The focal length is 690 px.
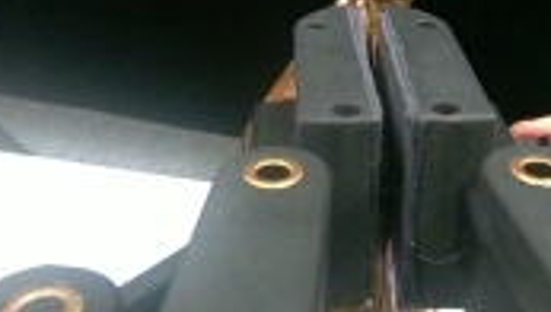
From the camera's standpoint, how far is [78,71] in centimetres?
134.5

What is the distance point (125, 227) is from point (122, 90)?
3.022 feet

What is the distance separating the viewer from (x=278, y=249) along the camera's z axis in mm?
65

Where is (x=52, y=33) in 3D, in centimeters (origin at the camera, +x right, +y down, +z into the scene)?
(-42.0, -23.4, 131.4)

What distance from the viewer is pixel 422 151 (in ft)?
0.27

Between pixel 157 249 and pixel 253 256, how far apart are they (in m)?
0.38

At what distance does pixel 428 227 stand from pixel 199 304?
37 millimetres

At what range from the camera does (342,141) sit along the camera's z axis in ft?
0.27

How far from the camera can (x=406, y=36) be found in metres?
0.10

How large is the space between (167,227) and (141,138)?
100.7cm

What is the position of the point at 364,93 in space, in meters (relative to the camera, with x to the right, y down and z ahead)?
(0.012, -0.008, 0.089)

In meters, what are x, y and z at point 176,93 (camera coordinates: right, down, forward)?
(-0.182, -0.118, 1.295)

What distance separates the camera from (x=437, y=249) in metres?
0.09

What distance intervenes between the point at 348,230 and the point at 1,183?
1.467 ft

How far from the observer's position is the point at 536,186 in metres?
0.07

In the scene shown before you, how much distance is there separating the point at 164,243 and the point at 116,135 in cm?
104.7

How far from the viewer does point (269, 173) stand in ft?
0.26

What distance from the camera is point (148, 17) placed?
48.01 inches
